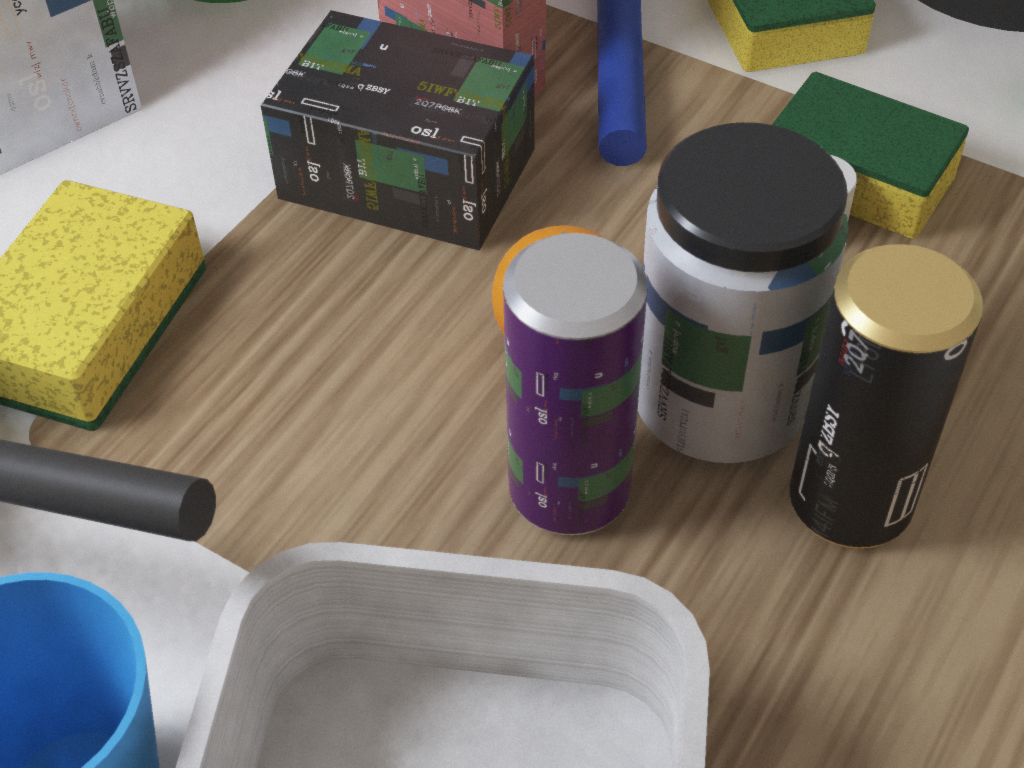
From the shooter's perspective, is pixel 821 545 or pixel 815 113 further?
pixel 815 113

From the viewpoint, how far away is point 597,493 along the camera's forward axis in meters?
0.600

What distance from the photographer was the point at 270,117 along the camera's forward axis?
71.5 cm

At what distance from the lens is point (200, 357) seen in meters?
0.692

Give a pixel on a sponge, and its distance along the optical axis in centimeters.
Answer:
(880, 149), 72.6 centimeters

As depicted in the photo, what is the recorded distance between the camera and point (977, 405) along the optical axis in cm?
66.7

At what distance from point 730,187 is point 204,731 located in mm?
277

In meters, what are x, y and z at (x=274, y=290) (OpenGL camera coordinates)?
(-0.116, 0.046, -0.719)

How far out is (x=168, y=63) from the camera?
2.737 ft

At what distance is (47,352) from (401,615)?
8.27 inches

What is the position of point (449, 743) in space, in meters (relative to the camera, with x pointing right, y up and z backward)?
(-0.024, -0.137, -0.562)

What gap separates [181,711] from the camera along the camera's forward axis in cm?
57.6

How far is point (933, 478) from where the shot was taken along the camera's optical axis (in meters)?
0.641

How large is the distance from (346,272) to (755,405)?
22.6 cm

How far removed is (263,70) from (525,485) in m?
0.345

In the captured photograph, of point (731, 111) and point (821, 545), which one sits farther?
point (731, 111)

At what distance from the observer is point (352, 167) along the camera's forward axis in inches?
28.39

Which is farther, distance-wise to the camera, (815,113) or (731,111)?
(731,111)
